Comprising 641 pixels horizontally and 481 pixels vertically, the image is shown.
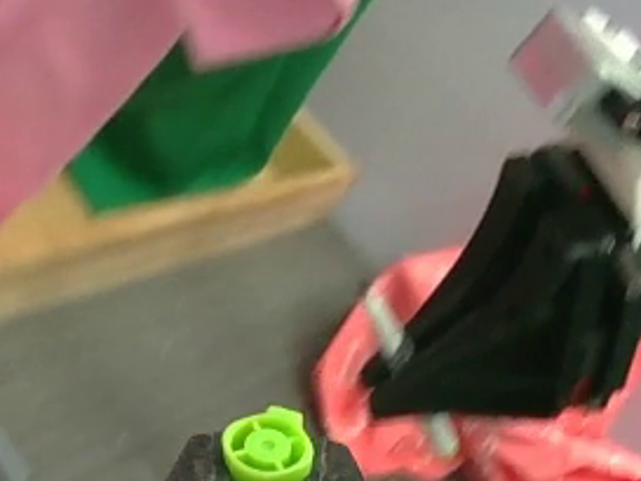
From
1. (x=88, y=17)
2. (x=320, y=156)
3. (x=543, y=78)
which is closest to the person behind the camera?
(x=543, y=78)

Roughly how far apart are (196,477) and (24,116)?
341 mm

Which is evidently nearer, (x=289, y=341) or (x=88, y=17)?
(x=88, y=17)

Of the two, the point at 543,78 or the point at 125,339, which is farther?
the point at 125,339

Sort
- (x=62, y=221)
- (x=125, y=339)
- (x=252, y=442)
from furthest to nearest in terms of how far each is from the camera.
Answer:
(x=62, y=221) > (x=125, y=339) > (x=252, y=442)

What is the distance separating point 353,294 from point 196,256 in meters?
0.162

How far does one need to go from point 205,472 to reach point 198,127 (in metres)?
0.502

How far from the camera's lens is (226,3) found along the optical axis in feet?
1.058

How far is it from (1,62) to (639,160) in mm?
267

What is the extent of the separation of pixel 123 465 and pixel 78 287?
0.385ft

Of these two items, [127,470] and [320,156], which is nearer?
[127,470]

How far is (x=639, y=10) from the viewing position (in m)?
0.734

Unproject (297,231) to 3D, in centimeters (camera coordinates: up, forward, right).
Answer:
(0.7, 76.1, -2.0)

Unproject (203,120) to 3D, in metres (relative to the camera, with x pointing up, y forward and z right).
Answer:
(0.076, 0.603, -0.076)

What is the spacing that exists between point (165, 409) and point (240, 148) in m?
0.193

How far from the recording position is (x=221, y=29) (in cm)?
32.7

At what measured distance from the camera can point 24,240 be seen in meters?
0.458

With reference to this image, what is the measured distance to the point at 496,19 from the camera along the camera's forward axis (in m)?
0.783

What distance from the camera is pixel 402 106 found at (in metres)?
0.831

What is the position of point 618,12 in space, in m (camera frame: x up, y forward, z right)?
(0.172, 0.741, 0.227)

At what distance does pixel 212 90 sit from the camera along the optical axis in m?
0.591

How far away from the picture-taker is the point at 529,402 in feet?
1.280

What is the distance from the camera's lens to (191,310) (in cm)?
59.3
